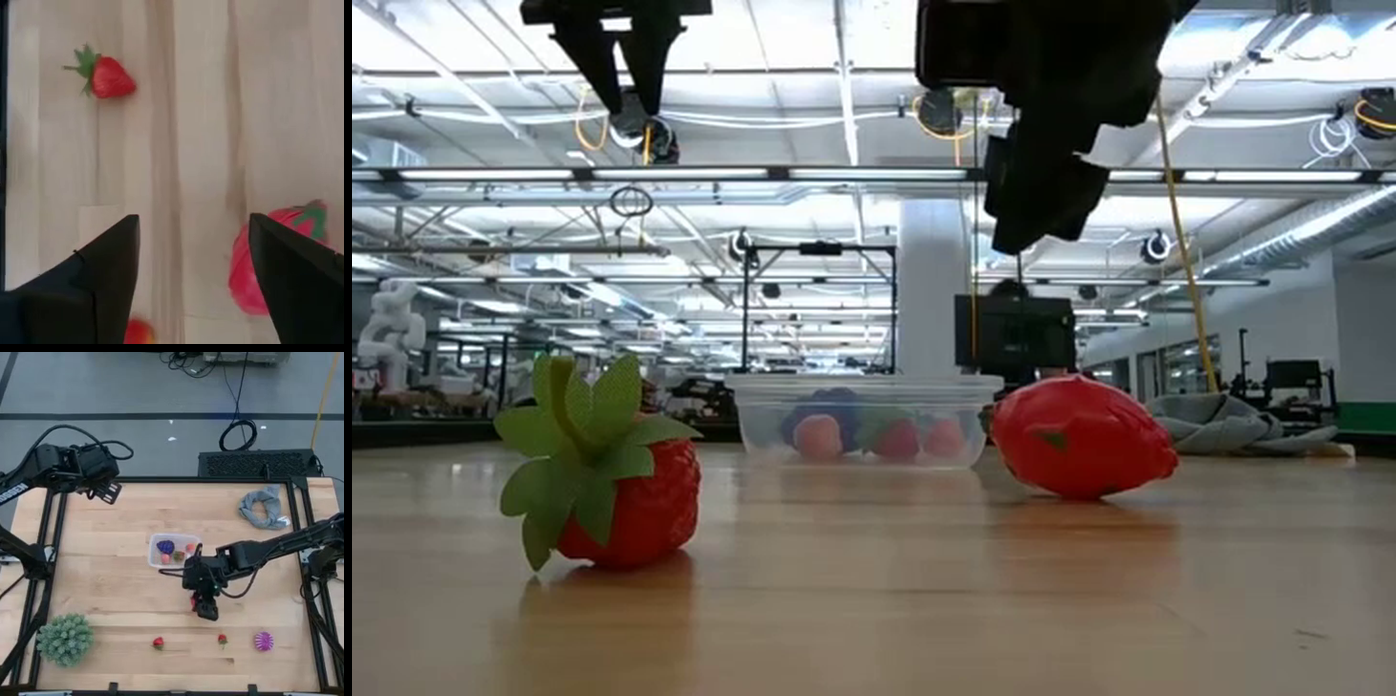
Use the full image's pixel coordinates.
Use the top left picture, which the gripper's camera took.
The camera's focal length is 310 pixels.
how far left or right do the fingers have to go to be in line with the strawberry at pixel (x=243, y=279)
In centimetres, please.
I'd say 3.2 cm right.
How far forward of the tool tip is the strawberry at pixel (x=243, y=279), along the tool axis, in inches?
That'd be 1.6 in.
